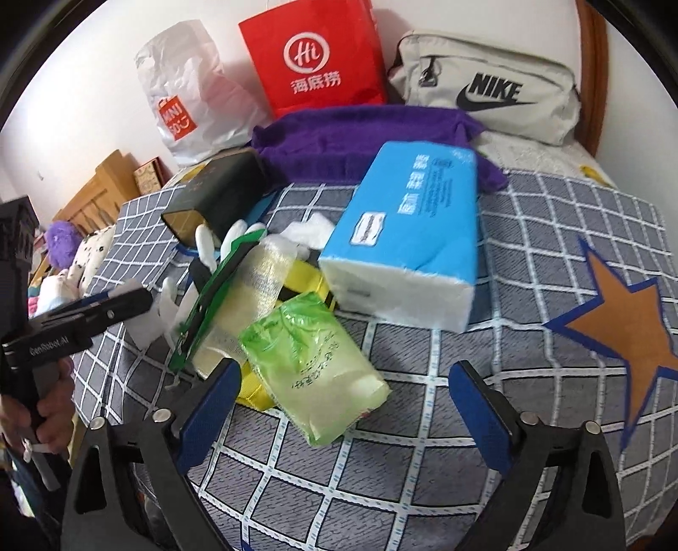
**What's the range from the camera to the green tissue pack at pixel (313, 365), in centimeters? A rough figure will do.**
13 cm or so.

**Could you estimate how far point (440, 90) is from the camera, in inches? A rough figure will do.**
I'd estimate 12 in.

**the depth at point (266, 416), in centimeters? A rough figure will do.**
Approximately 15 cm.

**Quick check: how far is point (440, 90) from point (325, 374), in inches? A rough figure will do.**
They're about 17 in apart.

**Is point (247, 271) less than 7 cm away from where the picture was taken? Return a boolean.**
false

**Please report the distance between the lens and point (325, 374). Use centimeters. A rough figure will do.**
Looks like 12 cm.

